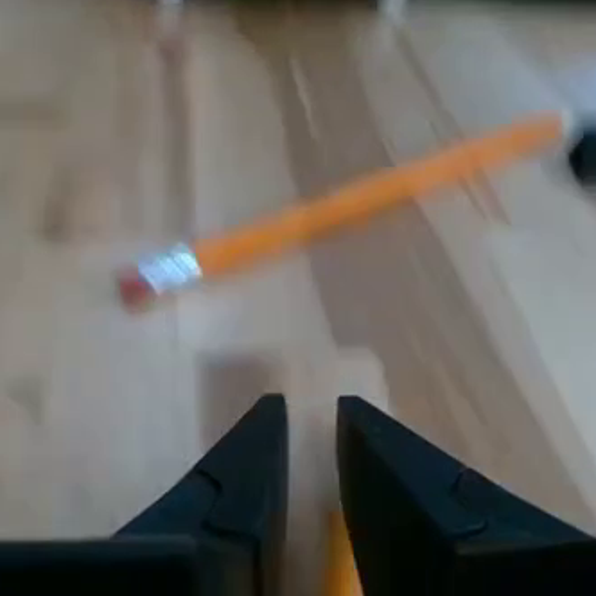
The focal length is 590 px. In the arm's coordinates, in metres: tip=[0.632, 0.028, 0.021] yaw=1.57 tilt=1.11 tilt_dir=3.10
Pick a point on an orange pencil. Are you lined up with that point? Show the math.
Orange pencil: at (361, 201)
Where the gripper would land if it went straight down: (306, 470)
Gap right in the image ≈ 0.021 m
Gap up in the image ≈ 0.092 m
Image right, in the arm's axes = (cos(yaw), sin(yaw)) = (cos(1.57), sin(1.57)) = (0.001, 1.000)
Image up, in the arm's axes = (-sin(yaw), cos(yaw)) = (-1.000, 0.001)
Move = gap right × image right + gap up × image up = 0.021 × (0.001, 1.000) + 0.092 × (-1.000, 0.001) = (-0.092, 0.021) m
Target = tip + move = (0.632, 0.028) + (-0.092, 0.021) = (0.540, 0.049) m
Length of the move = √((-0.092)² + 0.021²) = 0.094 m
Lined up (within 0.02 m)? 0.094 ≥ 0.02, so no
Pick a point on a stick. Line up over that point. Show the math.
Stick: at (336, 587)
Where the gripper would land if it went straight down: (306, 470)
Gap right in the image ≈ 0.004 m
Gap up in the image ≈ -0.023 m
Image right, in the arm's axes = (cos(yaw), sin(yaw)) = (cos(1.57), sin(1.57)) = (0.001, 1.000)
Image up, in the arm's axes = (-sin(yaw), cos(yaw)) = (-1.000, 0.001)
Move = gap right × image right + gap up × image up = 0.004 × (0.001, 1.000) + (-0.023) × (-1.000, 0.001) = (0.023, 0.004) m
Target = tip + move = (0.632, 0.028) + (0.023, 0.004) = (0.655, 0.032) m
Length of the move = √(0.023² + 0.004²) = 0.023 m
Lined up to begin with (within 0.02 m)? 0.023 ≥ 0.02, so no
